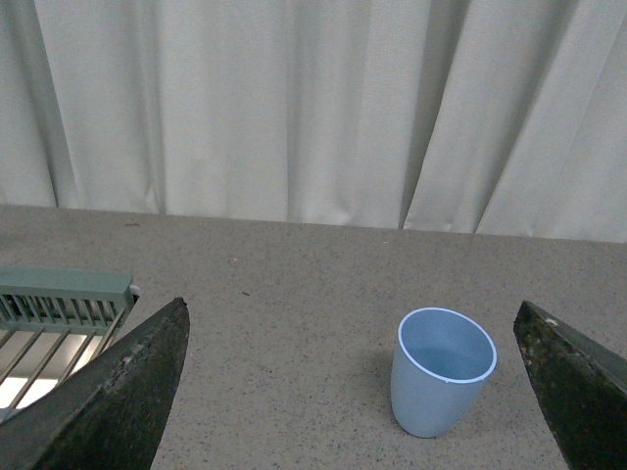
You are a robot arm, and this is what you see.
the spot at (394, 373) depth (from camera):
34.8 cm
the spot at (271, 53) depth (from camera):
52.7 cm
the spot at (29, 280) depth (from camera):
48.1 cm
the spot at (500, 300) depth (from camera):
53.9 cm
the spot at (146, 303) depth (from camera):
49.1 cm
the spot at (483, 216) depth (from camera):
66.0 cm
